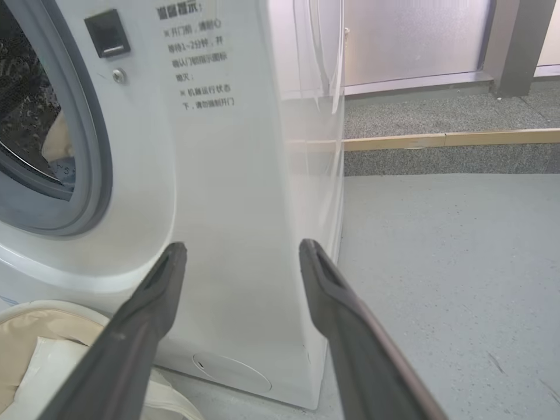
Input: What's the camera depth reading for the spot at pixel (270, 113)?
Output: 13.6 cm
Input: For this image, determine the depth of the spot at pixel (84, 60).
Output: 15.6 cm
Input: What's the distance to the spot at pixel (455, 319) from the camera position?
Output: 51.0 cm
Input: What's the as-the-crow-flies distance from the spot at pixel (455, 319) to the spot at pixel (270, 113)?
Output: 52.8 cm
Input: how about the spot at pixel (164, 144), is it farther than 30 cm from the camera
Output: nope
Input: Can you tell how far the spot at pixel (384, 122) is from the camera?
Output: 88.3 cm
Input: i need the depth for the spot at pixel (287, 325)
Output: 25.2 cm
